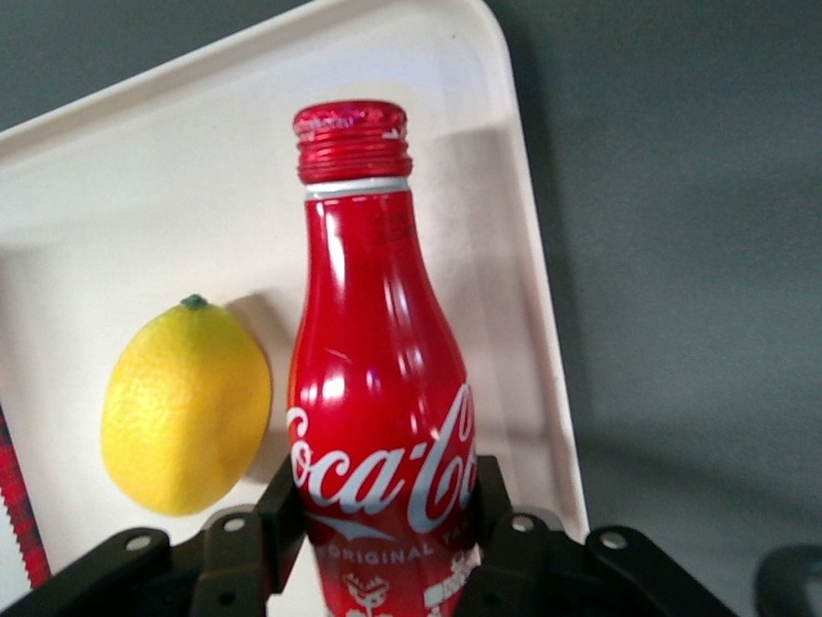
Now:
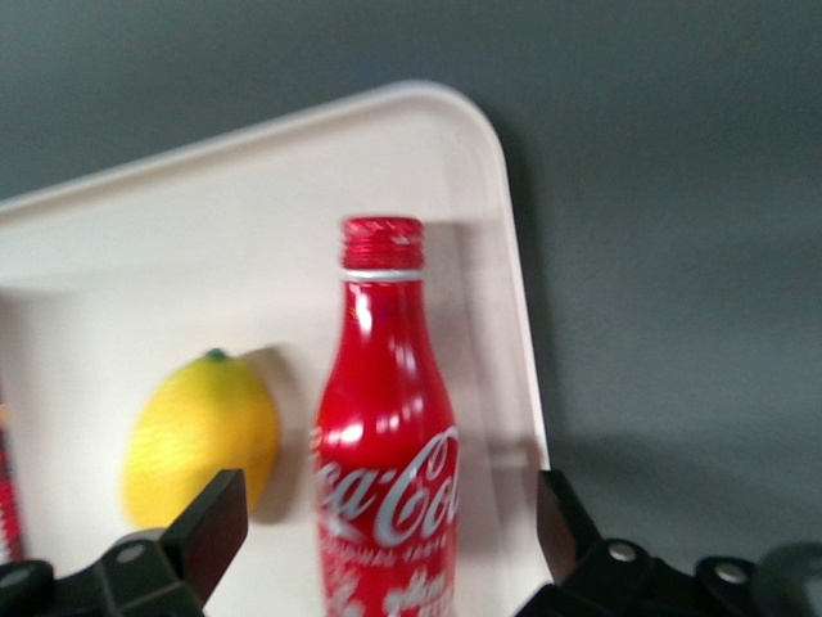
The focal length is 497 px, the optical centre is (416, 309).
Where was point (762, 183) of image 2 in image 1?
out of view
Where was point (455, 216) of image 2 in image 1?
[454, 131]
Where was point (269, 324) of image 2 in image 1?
[253, 269]
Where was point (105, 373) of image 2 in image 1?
[93, 329]
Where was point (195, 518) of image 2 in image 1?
on the gripper
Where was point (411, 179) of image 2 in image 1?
[401, 90]
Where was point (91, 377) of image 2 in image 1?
[80, 334]
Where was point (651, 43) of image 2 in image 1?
out of view
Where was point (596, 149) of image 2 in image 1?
[624, 35]
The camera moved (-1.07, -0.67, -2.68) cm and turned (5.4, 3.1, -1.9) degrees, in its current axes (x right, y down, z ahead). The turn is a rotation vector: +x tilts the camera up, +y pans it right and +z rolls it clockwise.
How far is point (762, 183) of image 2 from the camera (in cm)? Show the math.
Same point in image 1: out of view, so can't triangulate
Depth ≈ 17.7 cm
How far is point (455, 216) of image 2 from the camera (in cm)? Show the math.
Same point in image 1: (454, 131)
Lens distortion: small
Without the rotation = (454, 131) rotated by (-5.4, -3.1, 1.9) degrees = (431, 184)
Shift in y = 184 - 216 = -32 px
Pixels from centre = 184 - 309 = -125 px
Depth = (focal length × move down - pixels from centre × move ahead) / shift = (497 × (-0.67) - (-125) × (-2.68)) / (-32) = (-332.99 - 335) / (-32) = -667.99 / (-32) = 20.9 cm
